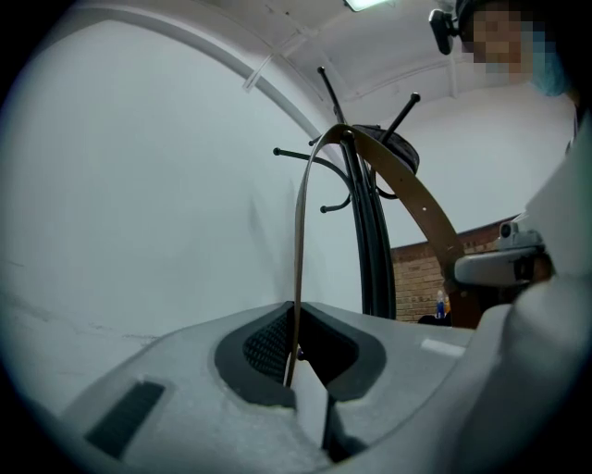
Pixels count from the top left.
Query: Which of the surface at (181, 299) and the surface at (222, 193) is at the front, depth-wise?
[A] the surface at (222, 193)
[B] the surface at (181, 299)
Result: B
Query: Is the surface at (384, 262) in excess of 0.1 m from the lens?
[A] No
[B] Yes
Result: B
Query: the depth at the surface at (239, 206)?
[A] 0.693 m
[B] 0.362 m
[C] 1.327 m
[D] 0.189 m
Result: B
